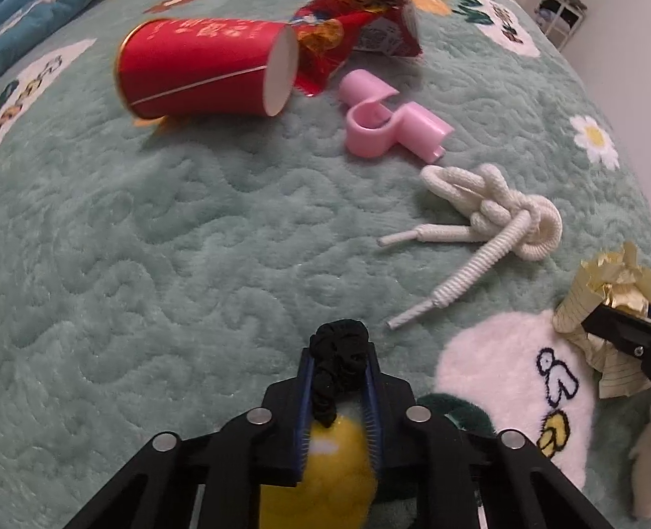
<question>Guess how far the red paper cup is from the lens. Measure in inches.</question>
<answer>4.3 inches.</answer>
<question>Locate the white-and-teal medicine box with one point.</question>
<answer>I don't see any white-and-teal medicine box in this image.</answer>
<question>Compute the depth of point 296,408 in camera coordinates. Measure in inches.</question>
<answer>Roughly 3.3 inches from the viewpoint.</answer>
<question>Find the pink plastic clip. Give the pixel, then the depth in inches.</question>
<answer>387,123, 5.6 inches</answer>
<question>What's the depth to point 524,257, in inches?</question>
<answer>Looks like 5.2 inches.</answer>
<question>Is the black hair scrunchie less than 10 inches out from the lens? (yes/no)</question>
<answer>Yes</answer>
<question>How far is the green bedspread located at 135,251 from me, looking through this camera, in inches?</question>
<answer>Its depth is about 4.9 inches.</answer>
